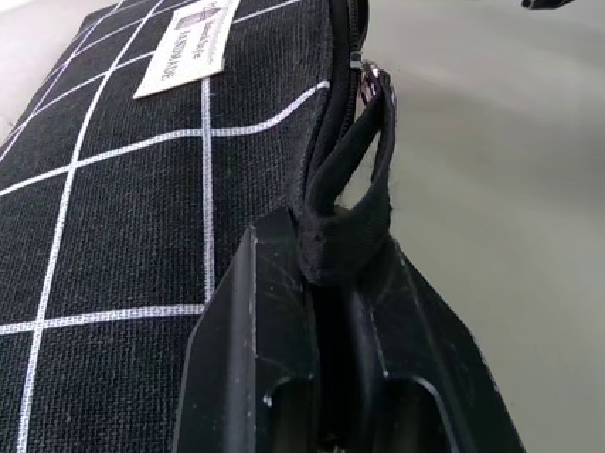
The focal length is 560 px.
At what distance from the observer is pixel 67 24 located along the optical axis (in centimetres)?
26.2

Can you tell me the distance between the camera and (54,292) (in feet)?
0.384

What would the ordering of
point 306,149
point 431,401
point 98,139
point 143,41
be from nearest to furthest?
point 431,401
point 306,149
point 98,139
point 143,41

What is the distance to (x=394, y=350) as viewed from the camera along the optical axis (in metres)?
0.063

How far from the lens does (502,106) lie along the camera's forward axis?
11.66 inches

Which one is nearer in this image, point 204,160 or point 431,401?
point 431,401

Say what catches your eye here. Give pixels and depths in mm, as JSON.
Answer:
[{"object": "flat black white-gridded fabric pouch", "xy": [115, 230], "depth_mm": 122}]

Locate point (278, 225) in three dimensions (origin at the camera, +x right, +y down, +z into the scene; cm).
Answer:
(-0.3, 0.0, 8.0)

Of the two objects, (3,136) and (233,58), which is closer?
(233,58)

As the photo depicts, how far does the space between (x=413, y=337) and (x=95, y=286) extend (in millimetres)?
75

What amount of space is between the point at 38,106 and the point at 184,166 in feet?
0.326

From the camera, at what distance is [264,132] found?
0.127m

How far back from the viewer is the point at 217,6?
0.179 m

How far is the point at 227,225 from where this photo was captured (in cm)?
11.4

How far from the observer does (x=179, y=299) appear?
0.108 meters

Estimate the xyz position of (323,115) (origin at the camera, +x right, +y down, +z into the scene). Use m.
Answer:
(0.004, -0.023, 0.115)

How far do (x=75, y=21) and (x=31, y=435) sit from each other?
0.743 feet
